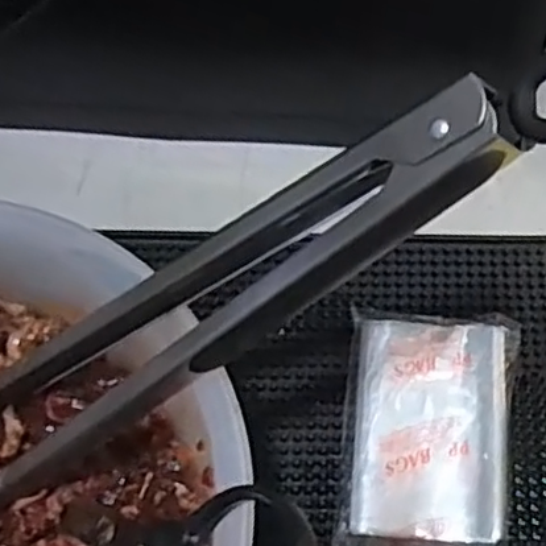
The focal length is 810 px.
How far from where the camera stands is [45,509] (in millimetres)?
334

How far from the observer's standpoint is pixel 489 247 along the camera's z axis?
42.5 centimetres

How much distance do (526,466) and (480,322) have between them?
74 mm

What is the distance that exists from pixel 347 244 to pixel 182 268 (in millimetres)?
62

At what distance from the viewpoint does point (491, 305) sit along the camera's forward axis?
408 mm

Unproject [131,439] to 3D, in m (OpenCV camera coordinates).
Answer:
(-0.058, 0.070, 0.343)

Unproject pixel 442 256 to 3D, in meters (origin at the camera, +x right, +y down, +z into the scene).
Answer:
(0.090, -0.008, 0.426)

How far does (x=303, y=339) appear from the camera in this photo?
0.406m

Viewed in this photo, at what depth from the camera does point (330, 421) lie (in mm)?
385

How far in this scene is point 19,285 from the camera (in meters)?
0.361

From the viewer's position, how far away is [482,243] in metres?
0.427

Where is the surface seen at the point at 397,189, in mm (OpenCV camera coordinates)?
(34, -22, 219)

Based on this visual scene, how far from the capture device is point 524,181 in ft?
1.462

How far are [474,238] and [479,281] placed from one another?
0.026 meters

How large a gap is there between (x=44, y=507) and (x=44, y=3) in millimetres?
218

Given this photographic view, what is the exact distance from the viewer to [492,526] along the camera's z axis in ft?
1.124
